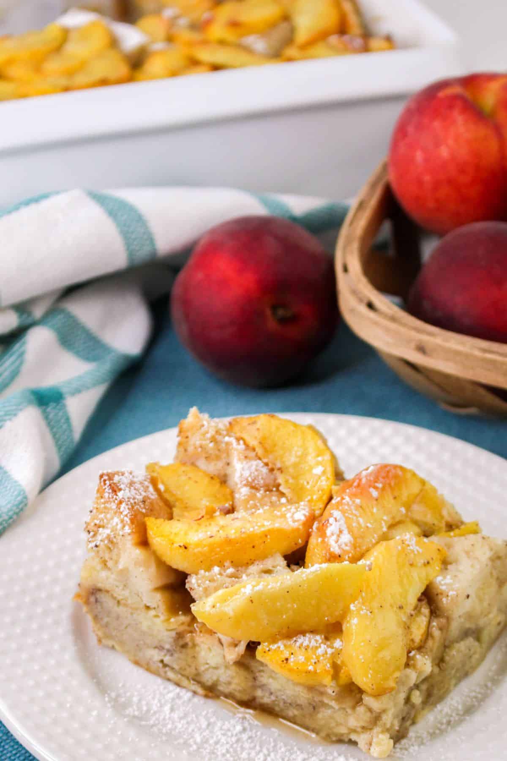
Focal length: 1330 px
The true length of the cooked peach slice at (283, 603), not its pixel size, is 48 mm.
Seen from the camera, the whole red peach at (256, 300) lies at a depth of 577 mm.
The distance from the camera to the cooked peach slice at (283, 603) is 386 mm.
